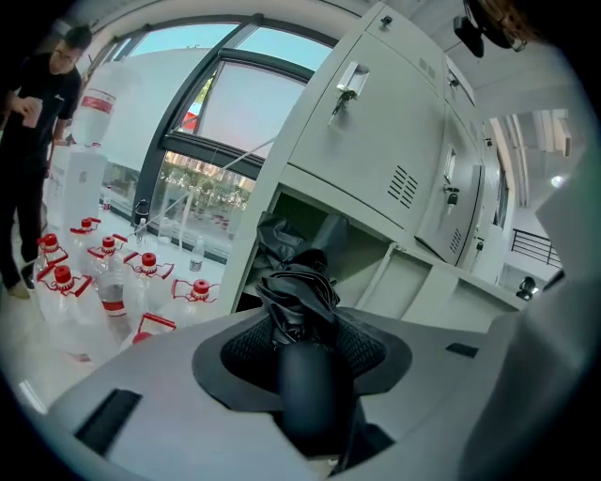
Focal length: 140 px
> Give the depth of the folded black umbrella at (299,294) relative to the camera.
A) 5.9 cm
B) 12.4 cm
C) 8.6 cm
C
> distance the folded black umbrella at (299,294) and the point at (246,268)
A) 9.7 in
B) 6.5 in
B
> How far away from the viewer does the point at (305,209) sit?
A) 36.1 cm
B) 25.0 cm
B
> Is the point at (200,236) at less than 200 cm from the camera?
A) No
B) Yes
B
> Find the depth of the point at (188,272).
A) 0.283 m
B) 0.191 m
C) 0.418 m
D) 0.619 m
D
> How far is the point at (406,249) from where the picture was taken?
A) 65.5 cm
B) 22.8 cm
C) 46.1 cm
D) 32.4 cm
B
